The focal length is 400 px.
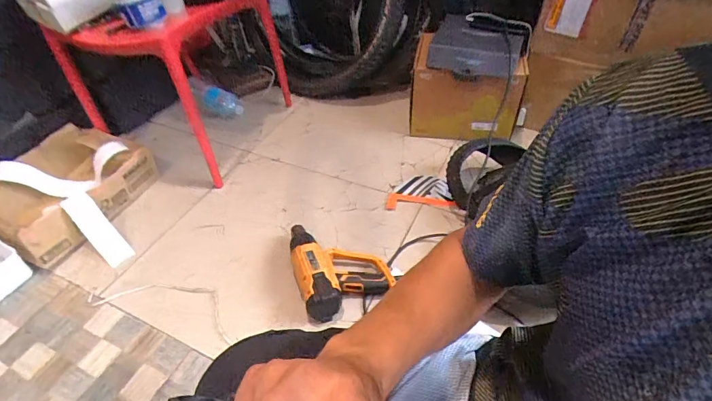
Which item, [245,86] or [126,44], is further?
[245,86]

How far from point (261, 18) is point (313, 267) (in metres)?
1.00

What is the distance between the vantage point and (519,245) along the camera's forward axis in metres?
0.33

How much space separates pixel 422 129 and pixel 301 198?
0.46 meters

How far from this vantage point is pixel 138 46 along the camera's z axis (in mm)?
969

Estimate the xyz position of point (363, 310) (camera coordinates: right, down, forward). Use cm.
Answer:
(1.6, 24.5, 90.4)

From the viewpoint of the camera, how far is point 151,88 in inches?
45.34

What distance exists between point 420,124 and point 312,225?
0.49 meters

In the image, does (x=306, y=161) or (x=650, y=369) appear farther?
(x=306, y=161)

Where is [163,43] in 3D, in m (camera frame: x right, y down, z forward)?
(-0.462, -0.377, 0.969)

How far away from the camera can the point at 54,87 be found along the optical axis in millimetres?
1171

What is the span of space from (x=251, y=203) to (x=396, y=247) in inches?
16.30

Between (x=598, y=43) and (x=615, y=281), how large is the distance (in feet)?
3.63

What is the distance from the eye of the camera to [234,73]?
1.42 metres

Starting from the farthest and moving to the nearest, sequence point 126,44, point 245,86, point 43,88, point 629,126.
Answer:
point 245,86, point 43,88, point 126,44, point 629,126

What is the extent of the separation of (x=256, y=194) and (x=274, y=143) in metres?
0.25

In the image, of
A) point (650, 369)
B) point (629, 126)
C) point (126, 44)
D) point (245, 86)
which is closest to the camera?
point (650, 369)

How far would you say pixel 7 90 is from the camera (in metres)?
1.15

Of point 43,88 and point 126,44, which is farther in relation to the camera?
point 43,88

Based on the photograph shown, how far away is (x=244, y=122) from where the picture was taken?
1.38 m

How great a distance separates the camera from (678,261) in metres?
0.19

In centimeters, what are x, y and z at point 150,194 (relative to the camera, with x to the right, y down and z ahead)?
(-58.3, -1.6, 114.7)

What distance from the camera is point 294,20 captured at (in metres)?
1.91
